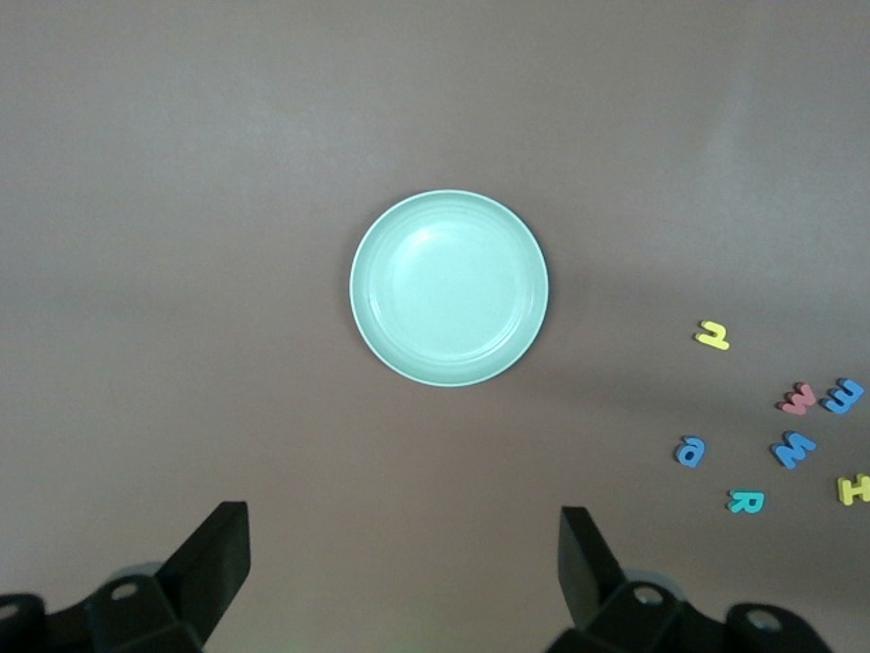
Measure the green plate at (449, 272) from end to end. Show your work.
Real span ~ 19.7 cm
Edge pixels: (351, 288), (547, 288)
Span in pixels = 547 - 351 = 196 px
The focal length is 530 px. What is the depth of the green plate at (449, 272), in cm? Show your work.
Depth = focal length * real span / span in pixels = 530 * 19.7 / 196 = 53.3 cm
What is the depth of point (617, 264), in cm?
54.3
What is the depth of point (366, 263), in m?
0.54
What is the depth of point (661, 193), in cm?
52.5
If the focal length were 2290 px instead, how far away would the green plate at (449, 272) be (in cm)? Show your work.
Depth = focal length * real span / span in pixels = 2290 * 19.7 / 196 = 230.2 cm
